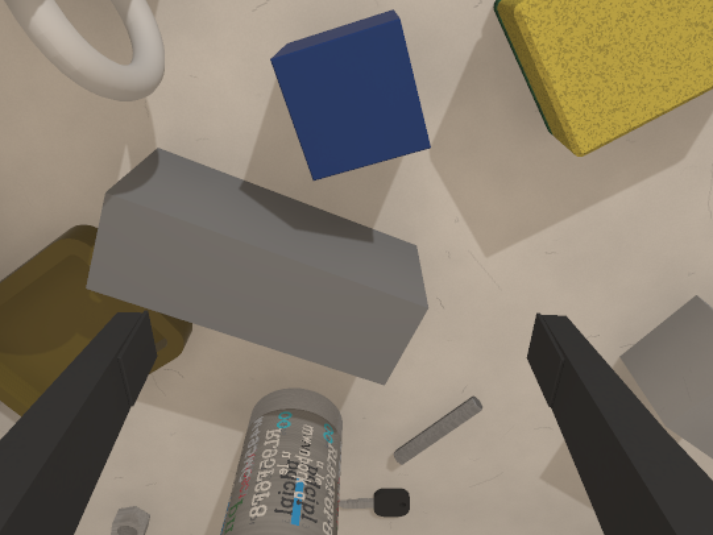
From where the picture was taken, the key at (382, 502) is about 32.2 cm away.
The cube at (709, 384) sits 22.3 cm from the camera.
The nearer to the camera, of the block at (257, 266) and the tray at (42, 323), is the block.
The depth of the bottle at (285, 485) is 23.1 cm.
The sponge at (642, 28) appears at a camera distance of 16.5 cm.
The z-distance from the camera to pixel (144, 413) is 29.4 cm.
The camera sees pixel (697, 42) at a depth of 16.6 cm.
